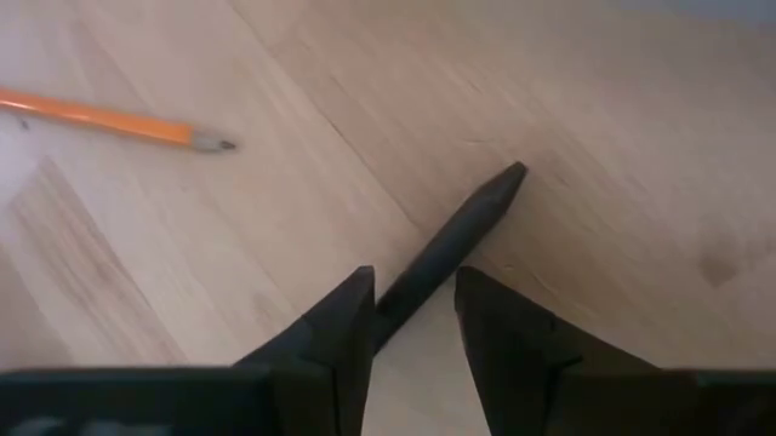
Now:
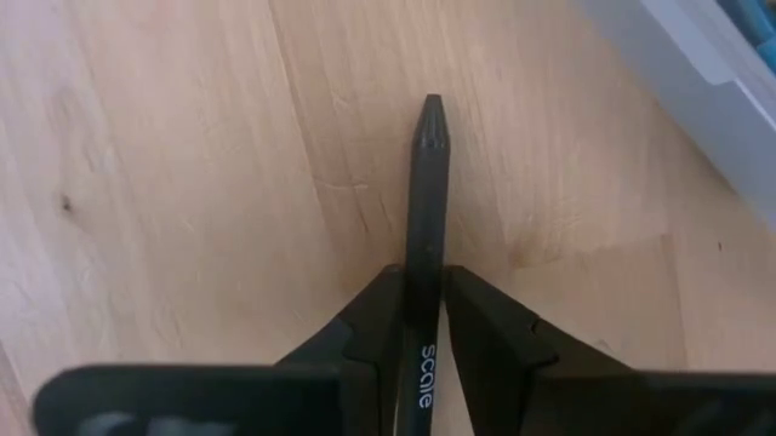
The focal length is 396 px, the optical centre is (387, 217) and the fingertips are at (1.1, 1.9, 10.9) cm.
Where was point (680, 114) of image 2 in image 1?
out of view
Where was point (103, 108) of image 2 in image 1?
[288, 302]
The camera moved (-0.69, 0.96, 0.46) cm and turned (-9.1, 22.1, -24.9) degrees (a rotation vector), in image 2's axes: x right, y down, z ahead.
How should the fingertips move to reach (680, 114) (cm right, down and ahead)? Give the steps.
Same point in image 1: out of view, so can't triangulate
Depth by eye ≈ 9.3 cm
Right of the camera ≈ 7.0 cm
Down from the camera ≈ -2.5 cm
From the fingertips = (right, down, depth) - fingertips = (7.0, -2.5, 9.3) - (1.1, 1.9, 10.9) = (5.9, -4.4, -1.6) cm
Between the fingers? no
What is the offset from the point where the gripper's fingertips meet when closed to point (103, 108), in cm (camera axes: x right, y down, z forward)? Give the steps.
Same point in image 1: (288, 302)
Lens distortion: small
With the camera's turn undone = (288, 302) rotated by (9.1, -22.1, 24.9) degrees = (86, 154)
Disparity in y = 154 - 108 = 46 px
Pixels from centre = 154 - 217 = -63 px
Depth = (focal length * move down - pixels from centre * move ahead) / disparity = (396 * 0.96 - (-63) * 0.46) / 46 = (380.16 - (-28.98)) / 46 = 409.14 / 46 = 8.9 cm
Right of the camera = (x - centre x) * depth / focal length = (103 - 387) * 8.9 / 396 = -6.4 cm
Down from the camera = (y - centre y) * depth / focal length = (108 - 217) * 8.9 / 396 = -2.4 cm
From the fingertips = (right, down, depth) - fingertips = (-6.4, -2.4, 8.9) - (1.1, 1.9, 10.9) = (-7.5, -4.3, -2.0) cm
Between the fingers? no
